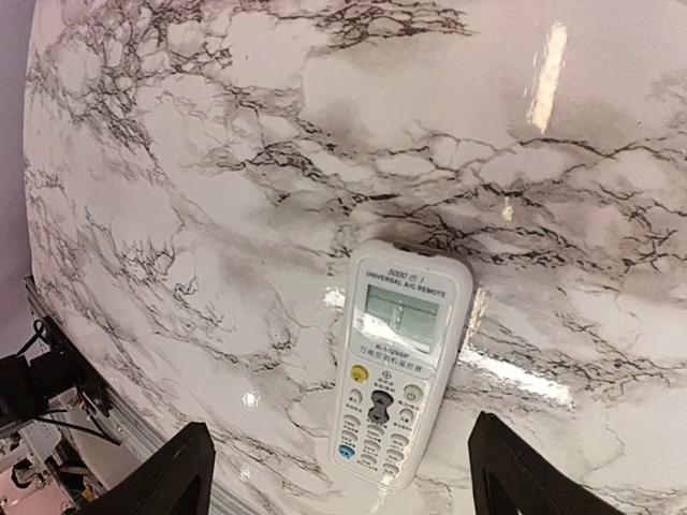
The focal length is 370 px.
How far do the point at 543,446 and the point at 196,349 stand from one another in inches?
9.10

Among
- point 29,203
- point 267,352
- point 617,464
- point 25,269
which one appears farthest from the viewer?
point 25,269

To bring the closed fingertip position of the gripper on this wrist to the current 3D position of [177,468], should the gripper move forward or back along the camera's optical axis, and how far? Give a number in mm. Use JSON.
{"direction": "back", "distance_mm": 23}

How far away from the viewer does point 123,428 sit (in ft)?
1.29

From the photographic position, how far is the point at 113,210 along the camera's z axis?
0.27 meters

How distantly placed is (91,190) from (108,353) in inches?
7.29

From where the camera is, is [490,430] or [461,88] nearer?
[490,430]

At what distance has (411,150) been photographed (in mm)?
143

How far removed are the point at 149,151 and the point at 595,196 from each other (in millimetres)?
254

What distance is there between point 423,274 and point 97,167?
28.5 centimetres

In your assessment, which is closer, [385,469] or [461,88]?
[461,88]

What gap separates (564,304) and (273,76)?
6.52 inches

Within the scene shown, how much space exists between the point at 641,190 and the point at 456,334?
0.09 m

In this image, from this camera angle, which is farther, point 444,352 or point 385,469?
point 385,469

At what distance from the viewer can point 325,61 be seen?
0.15m

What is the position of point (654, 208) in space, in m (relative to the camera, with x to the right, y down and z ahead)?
(0.118, -0.017, 0.101)

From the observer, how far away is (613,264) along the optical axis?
0.11 metres

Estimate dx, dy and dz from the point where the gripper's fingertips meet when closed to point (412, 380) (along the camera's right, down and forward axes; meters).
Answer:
(0.030, 0.000, 0.050)

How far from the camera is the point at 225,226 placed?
0.20m

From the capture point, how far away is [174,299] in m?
0.25

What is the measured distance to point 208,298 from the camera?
22.8 cm

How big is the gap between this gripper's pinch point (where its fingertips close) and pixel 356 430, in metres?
0.08

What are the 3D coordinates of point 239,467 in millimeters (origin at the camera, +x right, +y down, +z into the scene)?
(-82, 182, 275)

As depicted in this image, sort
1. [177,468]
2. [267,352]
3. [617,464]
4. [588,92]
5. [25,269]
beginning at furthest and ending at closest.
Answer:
1. [25,269]
2. [267,352]
3. [617,464]
4. [588,92]
5. [177,468]

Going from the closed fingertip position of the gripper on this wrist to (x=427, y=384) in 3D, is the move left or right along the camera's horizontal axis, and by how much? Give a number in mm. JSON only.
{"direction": "right", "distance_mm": 35}

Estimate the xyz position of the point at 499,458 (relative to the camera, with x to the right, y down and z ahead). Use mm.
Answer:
(41, 51, 77)

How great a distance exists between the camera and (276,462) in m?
0.25
